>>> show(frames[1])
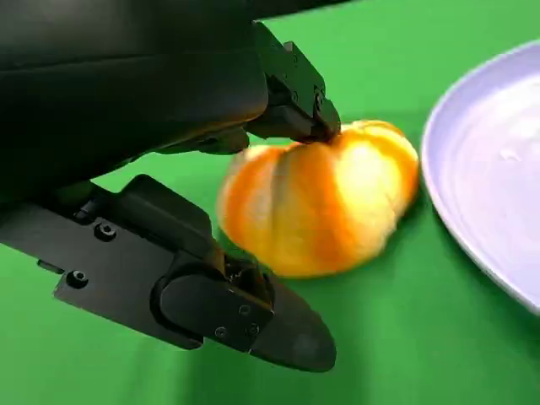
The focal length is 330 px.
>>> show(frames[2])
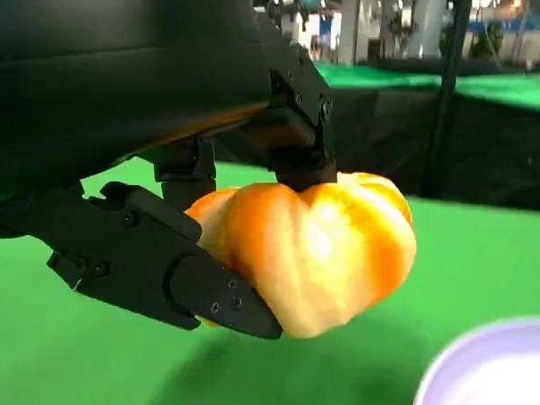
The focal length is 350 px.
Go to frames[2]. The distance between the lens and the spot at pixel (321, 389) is 17cm.
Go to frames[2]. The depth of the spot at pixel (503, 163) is 66cm.
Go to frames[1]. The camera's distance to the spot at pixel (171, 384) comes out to 15cm.
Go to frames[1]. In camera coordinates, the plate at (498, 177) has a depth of 16cm.
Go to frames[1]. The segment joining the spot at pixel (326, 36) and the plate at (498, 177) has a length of 25cm.
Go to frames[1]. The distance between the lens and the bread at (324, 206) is 14cm.
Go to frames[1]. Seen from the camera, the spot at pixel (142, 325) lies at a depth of 8cm.
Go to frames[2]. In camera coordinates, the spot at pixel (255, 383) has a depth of 18cm.
